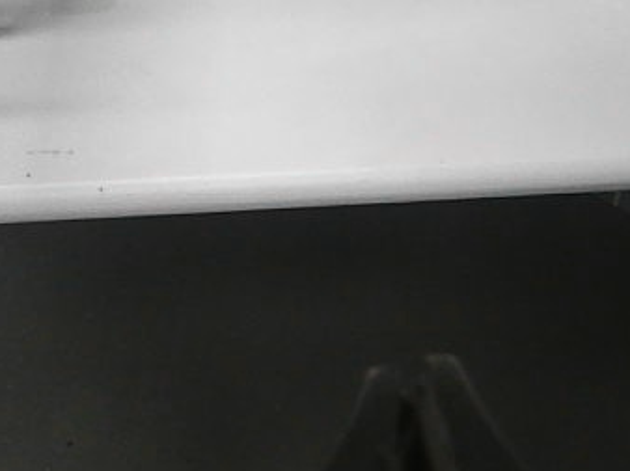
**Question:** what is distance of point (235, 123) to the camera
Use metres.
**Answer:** 0.416 m

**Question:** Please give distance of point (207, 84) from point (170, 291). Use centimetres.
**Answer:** 77.1 cm

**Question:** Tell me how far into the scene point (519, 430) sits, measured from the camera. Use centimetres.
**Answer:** 106.8 cm

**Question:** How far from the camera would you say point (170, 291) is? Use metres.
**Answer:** 1.174 m

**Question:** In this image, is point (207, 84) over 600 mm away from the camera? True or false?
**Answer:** false

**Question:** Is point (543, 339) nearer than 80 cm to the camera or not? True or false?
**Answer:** false

